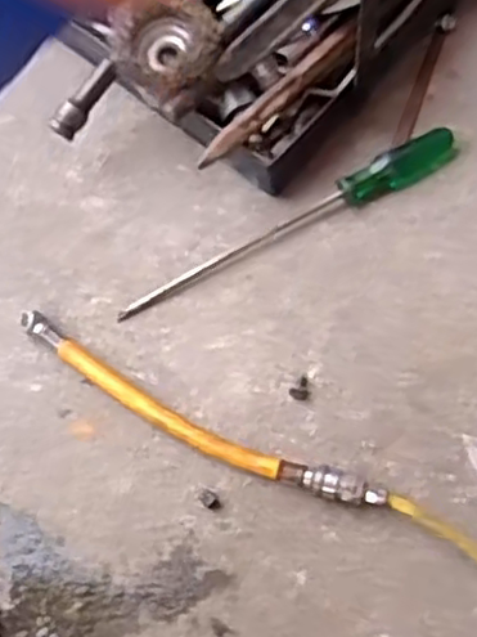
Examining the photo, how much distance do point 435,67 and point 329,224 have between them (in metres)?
0.16

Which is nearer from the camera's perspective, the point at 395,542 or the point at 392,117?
the point at 395,542

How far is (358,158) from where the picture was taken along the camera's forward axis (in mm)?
704

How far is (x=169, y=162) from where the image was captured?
0.73 metres

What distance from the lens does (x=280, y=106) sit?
65.7 cm

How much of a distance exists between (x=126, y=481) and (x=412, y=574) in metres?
0.21

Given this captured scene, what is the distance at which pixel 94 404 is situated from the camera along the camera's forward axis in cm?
64.9

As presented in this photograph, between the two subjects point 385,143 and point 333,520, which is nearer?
point 333,520

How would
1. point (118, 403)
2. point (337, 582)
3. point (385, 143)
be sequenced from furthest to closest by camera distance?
1. point (385, 143)
2. point (118, 403)
3. point (337, 582)

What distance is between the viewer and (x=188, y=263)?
27.27 inches

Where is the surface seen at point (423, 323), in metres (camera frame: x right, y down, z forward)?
(0.139, 0.004, 0.645)

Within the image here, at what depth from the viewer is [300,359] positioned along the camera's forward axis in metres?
0.65

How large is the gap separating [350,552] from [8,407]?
0.903 ft

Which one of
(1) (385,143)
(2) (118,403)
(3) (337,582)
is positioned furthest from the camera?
(1) (385,143)

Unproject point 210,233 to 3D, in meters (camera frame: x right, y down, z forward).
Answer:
(-0.022, -0.066, 0.700)

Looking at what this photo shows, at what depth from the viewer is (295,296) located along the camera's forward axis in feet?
2.19

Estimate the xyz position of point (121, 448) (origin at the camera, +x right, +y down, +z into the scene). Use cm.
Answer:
(-8.6, 9.5, 63.3)

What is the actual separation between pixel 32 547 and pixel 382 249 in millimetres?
342

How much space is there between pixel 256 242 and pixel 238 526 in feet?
0.74

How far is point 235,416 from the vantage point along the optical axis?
0.64 m

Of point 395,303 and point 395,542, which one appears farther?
point 395,303

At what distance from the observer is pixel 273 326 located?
662 millimetres

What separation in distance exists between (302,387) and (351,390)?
0.119 feet
